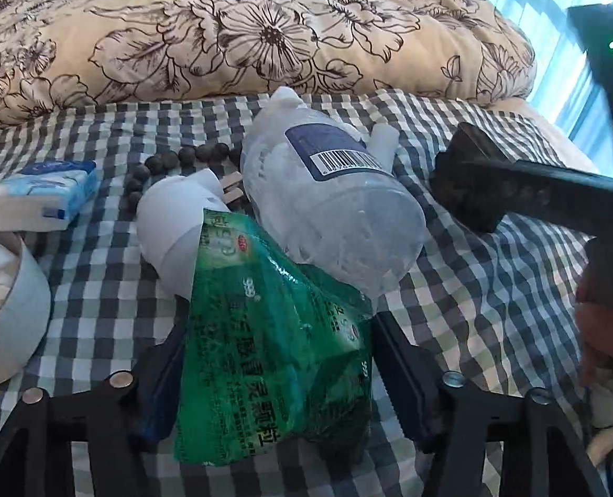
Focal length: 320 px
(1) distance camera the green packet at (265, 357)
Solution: The range from the camera to the green packet at (265, 357) is 0.074 m.
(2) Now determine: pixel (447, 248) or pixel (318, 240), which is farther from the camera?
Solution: Between pixel (447, 248) and pixel (318, 240), the object deeper in the scene is pixel (447, 248).
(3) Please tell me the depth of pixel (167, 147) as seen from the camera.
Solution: Pixel (167, 147) lies at roughly 0.204 m from the camera.
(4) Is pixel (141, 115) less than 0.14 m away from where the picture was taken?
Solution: No.
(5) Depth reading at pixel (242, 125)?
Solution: From the viewpoint of this photo, pixel (242, 125) is 0.228 m away.
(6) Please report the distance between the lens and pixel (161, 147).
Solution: Pixel (161, 147) sits 0.203 m from the camera.
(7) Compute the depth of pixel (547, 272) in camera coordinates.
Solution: Pixel (547, 272) lies at roughly 0.187 m from the camera.
